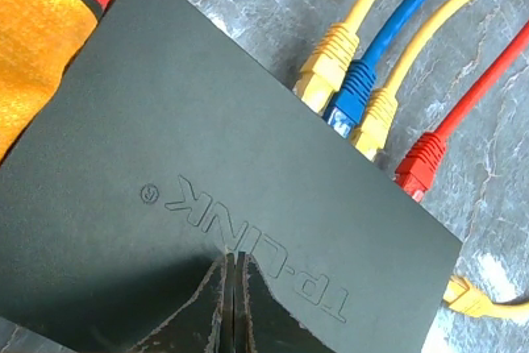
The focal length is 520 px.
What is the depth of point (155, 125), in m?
0.14
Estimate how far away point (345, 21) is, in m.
0.19
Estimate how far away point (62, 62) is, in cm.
12.3
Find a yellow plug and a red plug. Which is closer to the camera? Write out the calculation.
Yellow plug: pixel (325, 69), depth ≈ 18.1 cm
Red plug: pixel (415, 171), depth ≈ 20.3 cm
Depths: 18.1 < 20.3
Answer: yellow plug
